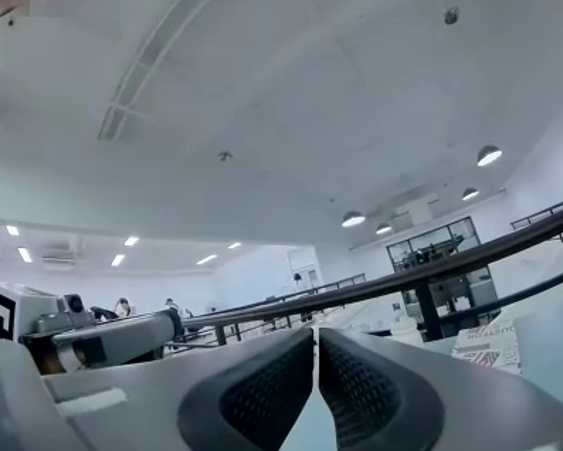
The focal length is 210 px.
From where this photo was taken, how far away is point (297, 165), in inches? about 175.5 inches
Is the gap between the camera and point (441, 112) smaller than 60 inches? nope
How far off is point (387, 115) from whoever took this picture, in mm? about 3395 millimeters
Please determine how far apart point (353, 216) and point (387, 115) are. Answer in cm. about 218.7 centimeters
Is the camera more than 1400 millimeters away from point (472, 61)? yep
